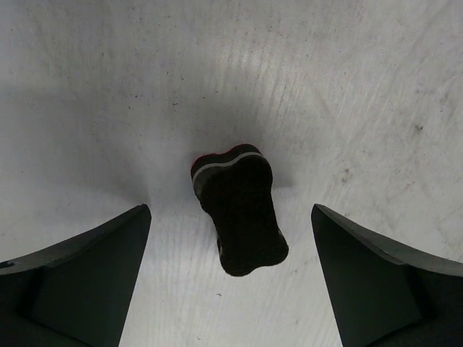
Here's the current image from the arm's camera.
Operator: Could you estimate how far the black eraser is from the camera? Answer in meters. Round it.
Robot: 0.15 m
